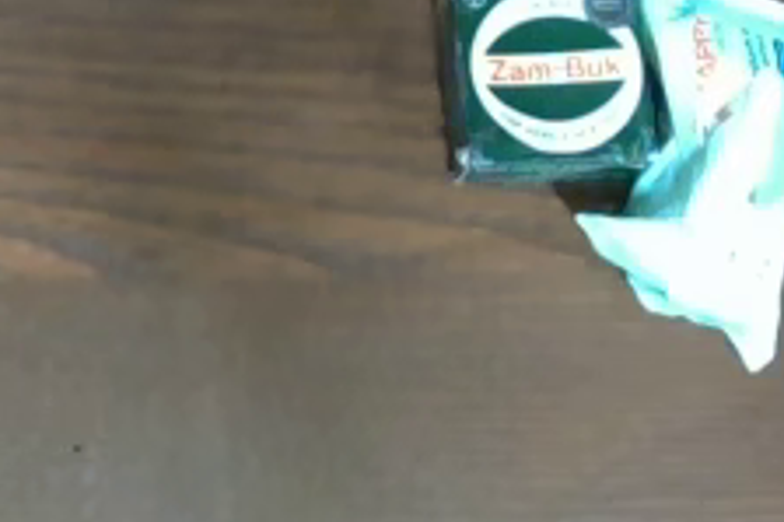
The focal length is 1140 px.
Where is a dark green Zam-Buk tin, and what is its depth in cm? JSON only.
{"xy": [554, 99], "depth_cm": 36.1}
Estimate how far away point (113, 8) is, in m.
0.378
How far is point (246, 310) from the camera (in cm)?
36.6
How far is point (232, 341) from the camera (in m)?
0.364
